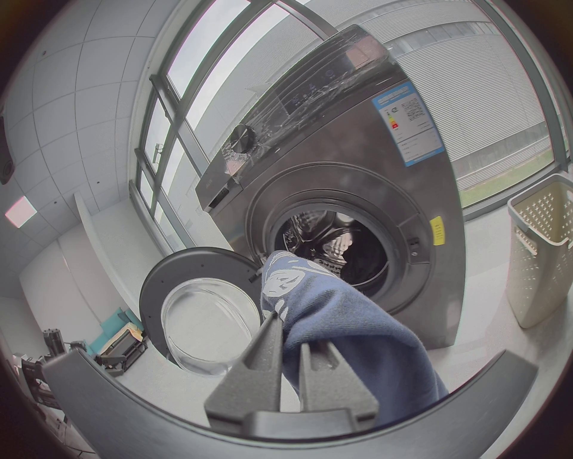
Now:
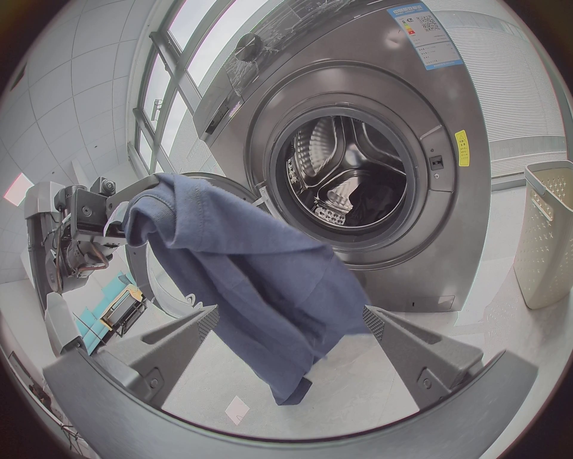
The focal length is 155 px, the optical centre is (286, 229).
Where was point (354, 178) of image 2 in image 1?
[346, 234]
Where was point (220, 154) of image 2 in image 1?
[224, 226]
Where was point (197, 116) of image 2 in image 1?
[201, 192]
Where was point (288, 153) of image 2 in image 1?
[284, 229]
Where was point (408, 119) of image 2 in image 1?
[387, 211]
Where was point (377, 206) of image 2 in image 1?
[367, 266]
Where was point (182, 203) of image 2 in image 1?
moved
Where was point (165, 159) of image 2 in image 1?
[165, 199]
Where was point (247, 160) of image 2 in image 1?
[248, 235]
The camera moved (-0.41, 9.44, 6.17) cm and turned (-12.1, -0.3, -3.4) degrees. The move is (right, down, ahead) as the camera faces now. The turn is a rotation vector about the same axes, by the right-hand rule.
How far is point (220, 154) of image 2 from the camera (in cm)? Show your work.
Match in image 1: (224, 226)
Lens distortion: too large to triangulate
Estimated depth ≈ 39.7 cm
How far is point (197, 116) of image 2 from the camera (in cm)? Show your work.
Match in image 1: (201, 192)
Lens distortion: too large to triangulate
Estimated depth ≈ 34.4 cm
